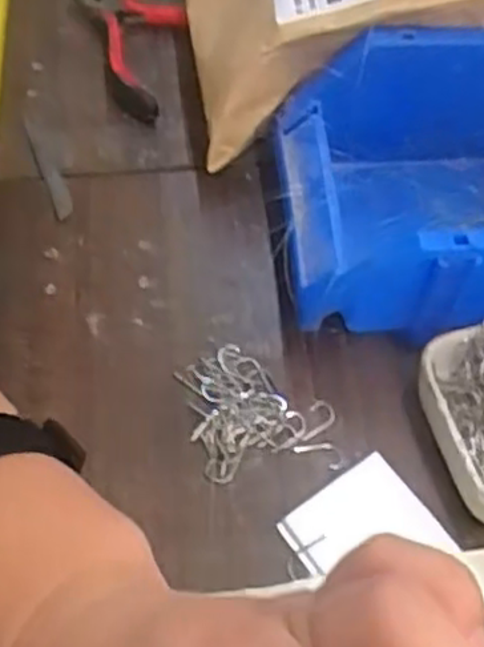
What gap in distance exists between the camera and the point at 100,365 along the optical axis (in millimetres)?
382

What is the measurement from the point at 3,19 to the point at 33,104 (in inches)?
2.53

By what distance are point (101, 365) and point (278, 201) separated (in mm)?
106

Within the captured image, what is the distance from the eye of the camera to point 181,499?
0.354 meters

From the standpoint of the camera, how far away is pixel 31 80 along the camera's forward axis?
48.4 cm

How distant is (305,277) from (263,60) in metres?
0.108

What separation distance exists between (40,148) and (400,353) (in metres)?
0.220

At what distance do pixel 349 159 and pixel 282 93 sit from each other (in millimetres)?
50

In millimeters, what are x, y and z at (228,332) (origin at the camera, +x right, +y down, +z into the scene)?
(-7, 4, 401)

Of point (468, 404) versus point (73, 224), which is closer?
point (468, 404)

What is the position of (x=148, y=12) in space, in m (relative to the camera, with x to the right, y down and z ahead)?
(-0.054, -0.180, 0.507)

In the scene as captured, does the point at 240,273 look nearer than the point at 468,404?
No

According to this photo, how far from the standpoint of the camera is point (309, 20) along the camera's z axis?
1.295 feet

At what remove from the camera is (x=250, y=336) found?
40.0 centimetres

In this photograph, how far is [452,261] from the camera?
33.8 centimetres

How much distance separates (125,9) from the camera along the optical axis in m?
0.509

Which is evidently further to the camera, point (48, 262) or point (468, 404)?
point (48, 262)

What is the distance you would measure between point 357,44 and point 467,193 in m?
0.095

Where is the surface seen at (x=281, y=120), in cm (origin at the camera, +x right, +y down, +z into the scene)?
(1.9, -9.7, 42.2)

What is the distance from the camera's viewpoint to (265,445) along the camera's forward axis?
1.213 feet

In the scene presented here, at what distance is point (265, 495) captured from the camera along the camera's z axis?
0.354 meters
